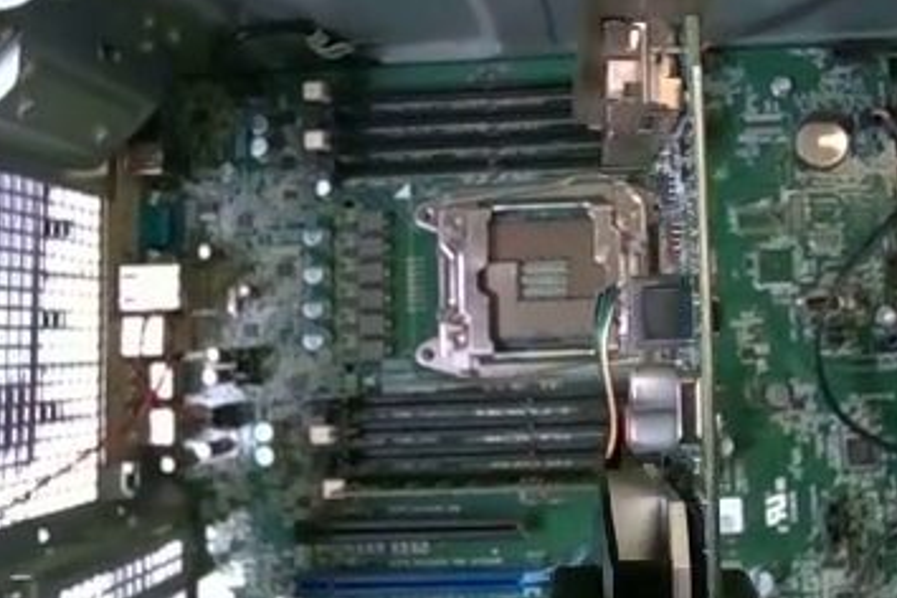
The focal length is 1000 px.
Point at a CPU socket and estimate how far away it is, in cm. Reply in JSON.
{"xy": [530, 254], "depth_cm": 39.9}
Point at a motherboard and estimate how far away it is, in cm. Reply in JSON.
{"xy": [434, 310], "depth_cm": 40.1}
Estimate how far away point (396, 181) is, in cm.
40.8
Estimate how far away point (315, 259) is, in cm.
40.6
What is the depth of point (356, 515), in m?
0.394
